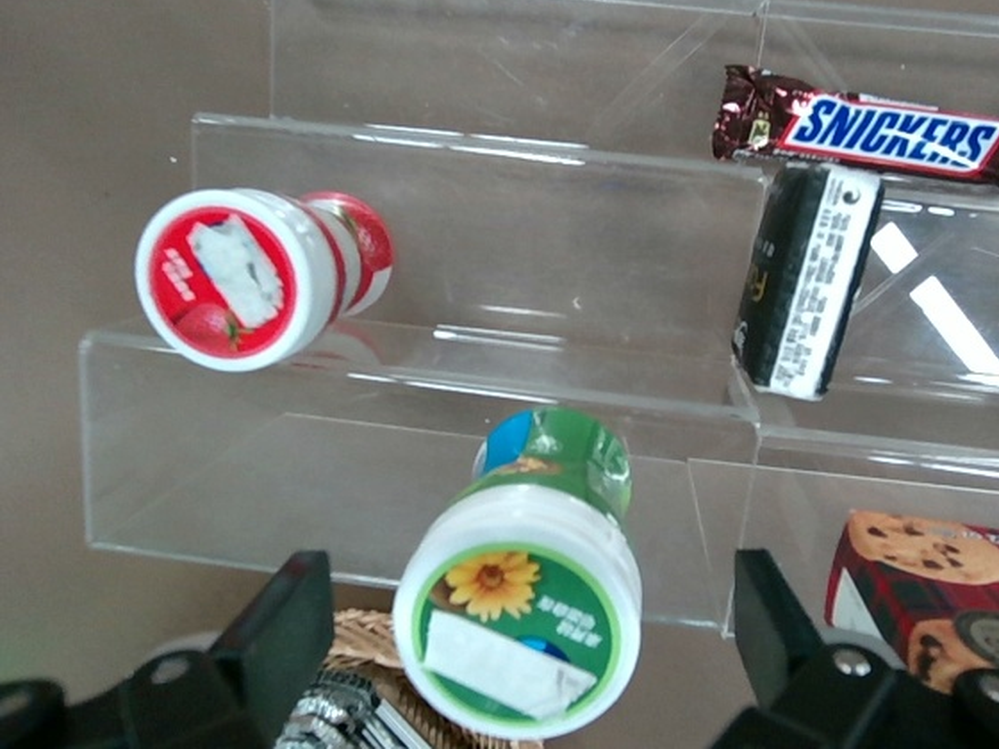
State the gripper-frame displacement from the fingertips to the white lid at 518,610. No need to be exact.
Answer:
0 cm to the left; 1 cm down; 1 cm back
